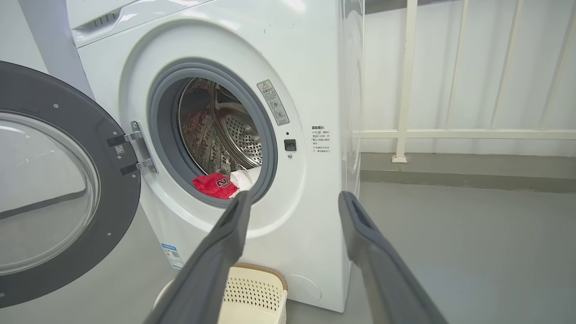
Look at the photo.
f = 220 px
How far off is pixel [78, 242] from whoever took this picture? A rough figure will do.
approx. 44 cm

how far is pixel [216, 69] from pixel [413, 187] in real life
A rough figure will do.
approx. 103 cm

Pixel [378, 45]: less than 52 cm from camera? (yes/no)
no

